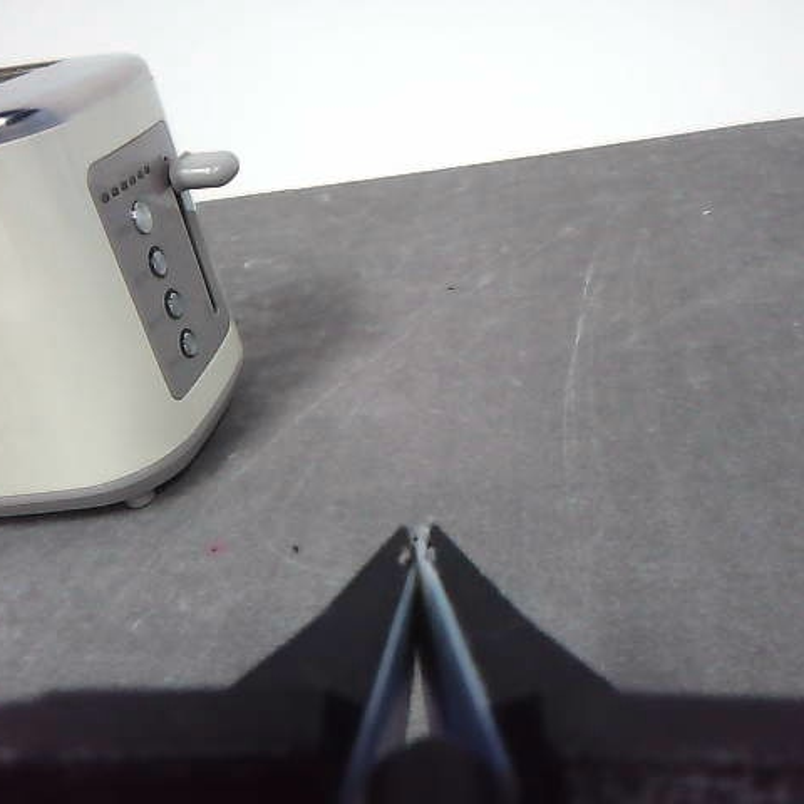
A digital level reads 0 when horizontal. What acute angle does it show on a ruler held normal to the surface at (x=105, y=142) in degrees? 1°
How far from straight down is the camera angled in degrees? 58°
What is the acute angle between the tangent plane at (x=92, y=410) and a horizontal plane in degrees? 89°
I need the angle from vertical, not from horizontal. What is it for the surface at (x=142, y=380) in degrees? 1°
